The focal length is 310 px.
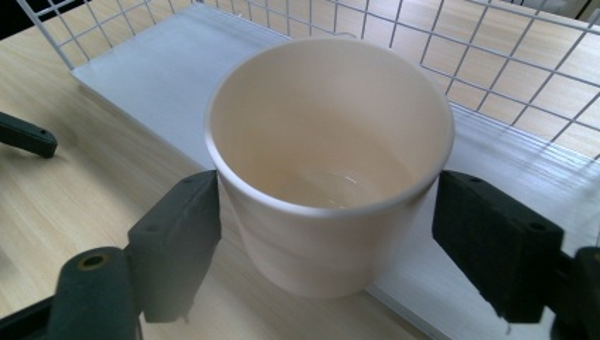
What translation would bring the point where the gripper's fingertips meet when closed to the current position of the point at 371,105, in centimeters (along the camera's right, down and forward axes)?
(2.4, -3.8, 2.8)

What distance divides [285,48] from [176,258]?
0.089 meters

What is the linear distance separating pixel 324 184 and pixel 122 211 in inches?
5.35

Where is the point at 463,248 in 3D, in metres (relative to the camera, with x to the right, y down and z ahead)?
(0.047, 0.022, 0.088)

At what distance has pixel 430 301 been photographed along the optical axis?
0.490 feet

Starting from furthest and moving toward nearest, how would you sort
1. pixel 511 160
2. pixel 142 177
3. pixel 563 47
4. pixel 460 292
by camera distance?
1. pixel 563 47
2. pixel 142 177
3. pixel 511 160
4. pixel 460 292

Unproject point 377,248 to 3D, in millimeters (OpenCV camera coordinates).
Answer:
(24, 23, 92)

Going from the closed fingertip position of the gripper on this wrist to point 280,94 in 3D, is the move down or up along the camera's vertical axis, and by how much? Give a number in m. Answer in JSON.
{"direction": "up", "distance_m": 0.044}

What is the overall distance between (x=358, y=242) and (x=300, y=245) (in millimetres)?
16

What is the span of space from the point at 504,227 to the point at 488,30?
324mm

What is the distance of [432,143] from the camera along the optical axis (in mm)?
96

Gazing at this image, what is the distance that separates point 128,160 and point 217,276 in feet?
0.392

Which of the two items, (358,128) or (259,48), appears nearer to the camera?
(358,128)

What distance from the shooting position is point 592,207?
0.177 metres

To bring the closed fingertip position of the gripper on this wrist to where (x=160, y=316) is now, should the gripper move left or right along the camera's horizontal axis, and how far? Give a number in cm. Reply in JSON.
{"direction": "left", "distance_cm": 4.1}

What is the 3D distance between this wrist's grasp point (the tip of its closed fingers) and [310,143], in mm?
67

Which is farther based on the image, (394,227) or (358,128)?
(358,128)

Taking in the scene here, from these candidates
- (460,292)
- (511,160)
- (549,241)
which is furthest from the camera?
(511,160)

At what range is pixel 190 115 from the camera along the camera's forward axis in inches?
9.28

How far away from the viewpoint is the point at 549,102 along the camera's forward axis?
0.812 ft

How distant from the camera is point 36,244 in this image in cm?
19.2

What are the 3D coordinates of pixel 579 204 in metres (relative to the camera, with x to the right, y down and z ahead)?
(0.164, 0.020, 0.178)

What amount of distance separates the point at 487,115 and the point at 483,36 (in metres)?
0.123

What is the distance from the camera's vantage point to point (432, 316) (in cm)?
14.5

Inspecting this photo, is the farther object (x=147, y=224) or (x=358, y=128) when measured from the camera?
(x=358, y=128)

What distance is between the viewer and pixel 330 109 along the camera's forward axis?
15.7 cm

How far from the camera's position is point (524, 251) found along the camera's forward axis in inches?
2.64
